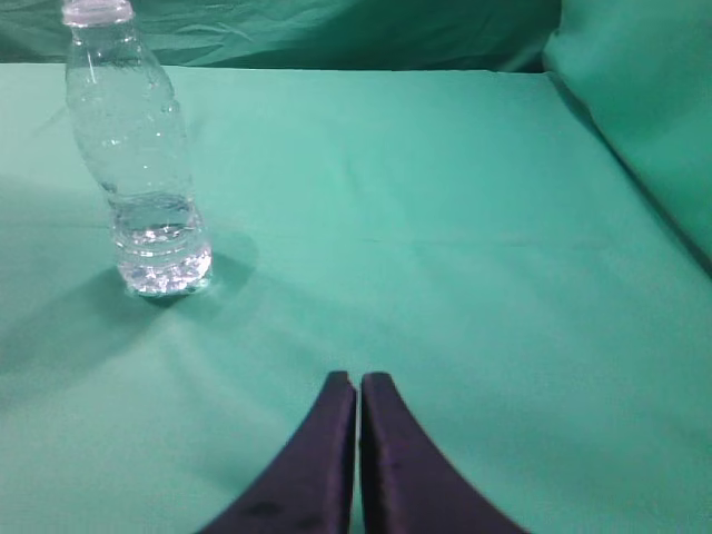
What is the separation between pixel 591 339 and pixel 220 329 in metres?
0.20

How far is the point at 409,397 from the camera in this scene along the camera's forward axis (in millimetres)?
265

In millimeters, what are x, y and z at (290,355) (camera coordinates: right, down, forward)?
(-36, 57, 288)

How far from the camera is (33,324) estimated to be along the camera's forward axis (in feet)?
1.02

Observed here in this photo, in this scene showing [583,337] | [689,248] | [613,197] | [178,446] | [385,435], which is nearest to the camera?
[385,435]

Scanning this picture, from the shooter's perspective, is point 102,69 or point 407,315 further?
point 407,315

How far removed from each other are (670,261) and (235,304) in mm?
269

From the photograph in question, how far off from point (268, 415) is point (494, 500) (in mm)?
106

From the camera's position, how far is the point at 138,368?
0.932ft

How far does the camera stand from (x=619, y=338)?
0.29m

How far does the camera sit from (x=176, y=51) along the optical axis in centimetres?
67.6

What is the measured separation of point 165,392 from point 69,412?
0.04 meters

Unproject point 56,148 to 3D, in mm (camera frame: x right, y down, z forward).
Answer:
(-269, -88, 490)

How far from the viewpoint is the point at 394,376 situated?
0.902 feet

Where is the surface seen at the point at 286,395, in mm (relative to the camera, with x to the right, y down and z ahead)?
(-35, 73, 268)

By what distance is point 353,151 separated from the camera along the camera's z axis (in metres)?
0.47

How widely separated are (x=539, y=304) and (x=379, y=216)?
0.426 ft

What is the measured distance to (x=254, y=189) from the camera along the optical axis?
0.43 meters

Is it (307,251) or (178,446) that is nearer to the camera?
(178,446)

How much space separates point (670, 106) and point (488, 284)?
18.4 centimetres

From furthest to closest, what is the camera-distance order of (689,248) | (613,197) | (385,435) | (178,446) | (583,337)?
(613,197), (689,248), (583,337), (178,446), (385,435)

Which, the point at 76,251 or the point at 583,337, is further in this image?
the point at 76,251

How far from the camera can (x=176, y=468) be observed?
0.24m
